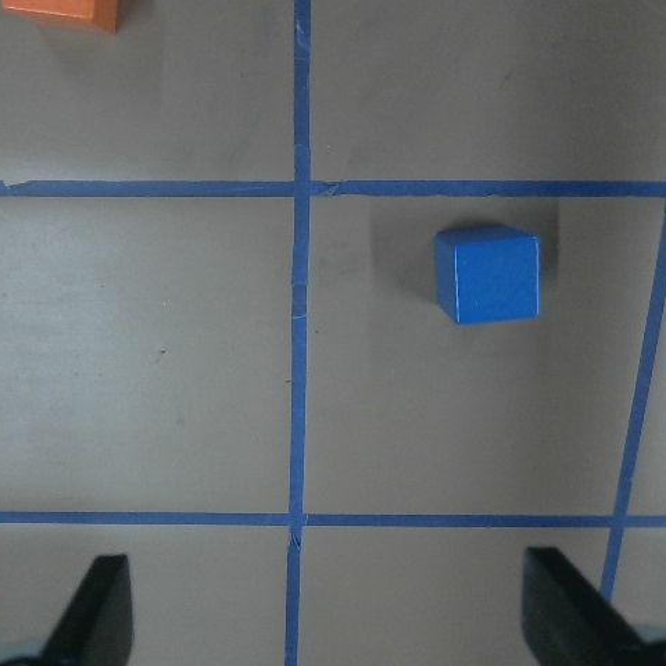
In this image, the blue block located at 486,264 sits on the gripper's right.
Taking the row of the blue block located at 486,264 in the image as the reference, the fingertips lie below it.
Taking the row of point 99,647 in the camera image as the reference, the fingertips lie above it.
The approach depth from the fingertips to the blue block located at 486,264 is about 22 centimeters.
